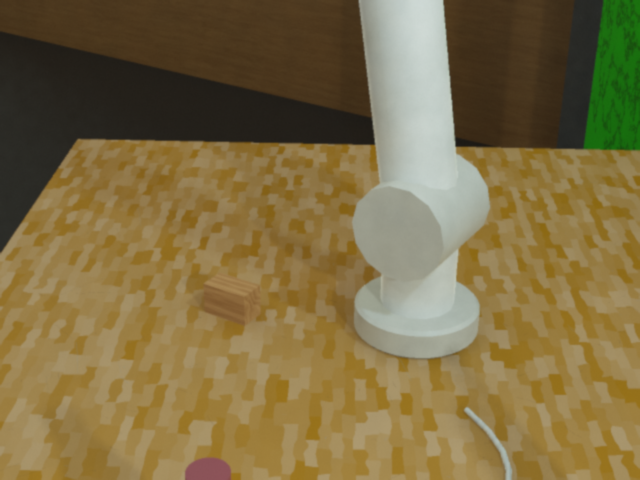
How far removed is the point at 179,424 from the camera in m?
0.989

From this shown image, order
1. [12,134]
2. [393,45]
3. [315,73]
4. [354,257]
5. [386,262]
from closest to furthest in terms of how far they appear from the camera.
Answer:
[393,45], [386,262], [354,257], [12,134], [315,73]

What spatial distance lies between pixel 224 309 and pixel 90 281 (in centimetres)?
19.2

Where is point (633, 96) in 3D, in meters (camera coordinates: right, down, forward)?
(0.632, -0.289, 2.049)

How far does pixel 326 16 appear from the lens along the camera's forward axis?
12.375 ft

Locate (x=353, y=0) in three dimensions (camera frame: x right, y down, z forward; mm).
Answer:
(121, -867, 3680)

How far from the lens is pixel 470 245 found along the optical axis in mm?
1335

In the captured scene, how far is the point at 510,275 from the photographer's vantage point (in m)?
1.263

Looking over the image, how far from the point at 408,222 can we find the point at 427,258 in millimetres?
42

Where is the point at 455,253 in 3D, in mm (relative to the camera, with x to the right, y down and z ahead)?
(145, 14, 1090)

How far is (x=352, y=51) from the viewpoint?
376.5cm

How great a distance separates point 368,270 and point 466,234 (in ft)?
0.731

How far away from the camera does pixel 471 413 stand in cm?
100.1

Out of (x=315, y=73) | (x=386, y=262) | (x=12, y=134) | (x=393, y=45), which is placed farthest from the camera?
(x=315, y=73)

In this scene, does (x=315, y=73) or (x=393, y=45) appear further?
(x=315, y=73)

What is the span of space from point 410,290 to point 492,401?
14.7 cm

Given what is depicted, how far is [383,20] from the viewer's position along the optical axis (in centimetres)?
97.9

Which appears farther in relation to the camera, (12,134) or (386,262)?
(12,134)

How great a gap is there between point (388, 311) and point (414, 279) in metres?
0.074

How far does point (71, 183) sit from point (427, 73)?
698mm

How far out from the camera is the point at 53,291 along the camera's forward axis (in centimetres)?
121.8

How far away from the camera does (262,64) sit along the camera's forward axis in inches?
158.57
